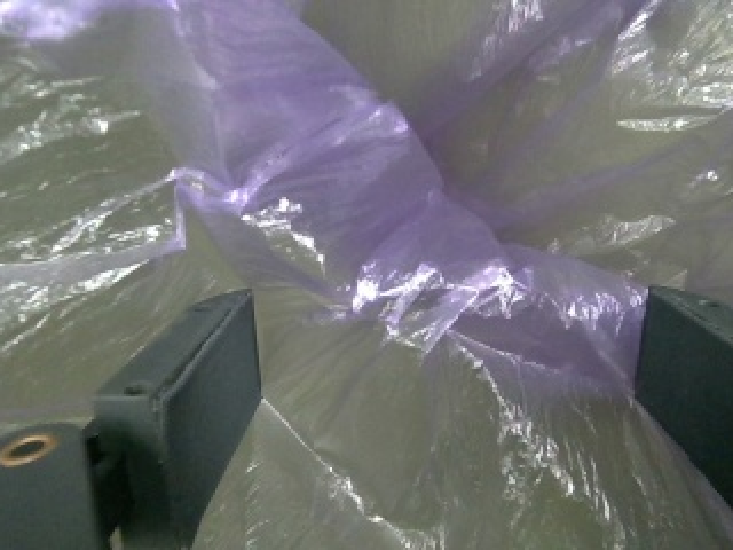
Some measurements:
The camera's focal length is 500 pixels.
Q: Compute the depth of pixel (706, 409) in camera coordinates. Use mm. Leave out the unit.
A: 75
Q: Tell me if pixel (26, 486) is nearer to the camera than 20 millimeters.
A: no
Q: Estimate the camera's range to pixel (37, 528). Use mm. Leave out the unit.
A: 49
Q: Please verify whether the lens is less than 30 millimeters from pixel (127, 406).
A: no
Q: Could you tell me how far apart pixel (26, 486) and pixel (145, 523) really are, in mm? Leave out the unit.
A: 17
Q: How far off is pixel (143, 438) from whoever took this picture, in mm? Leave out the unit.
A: 63
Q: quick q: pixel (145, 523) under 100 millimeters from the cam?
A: yes
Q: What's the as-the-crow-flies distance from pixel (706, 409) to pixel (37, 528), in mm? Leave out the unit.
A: 89
